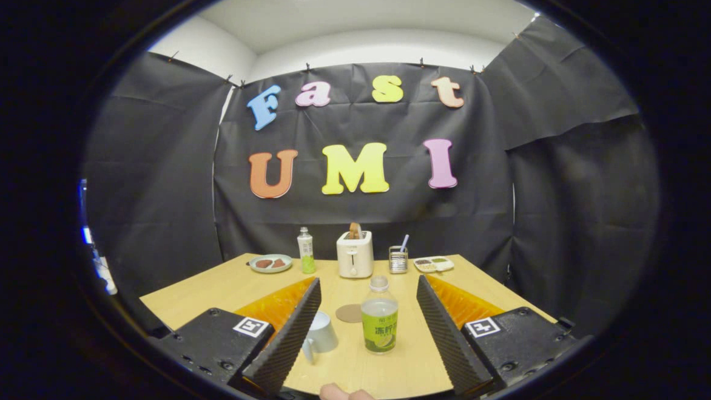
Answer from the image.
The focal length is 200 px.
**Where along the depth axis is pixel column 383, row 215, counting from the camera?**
I'd estimate 963 mm.

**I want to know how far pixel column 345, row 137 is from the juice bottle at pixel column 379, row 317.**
992 mm

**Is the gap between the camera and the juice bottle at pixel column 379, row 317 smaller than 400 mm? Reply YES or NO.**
YES.

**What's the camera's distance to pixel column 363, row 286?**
Maybe 600 mm.

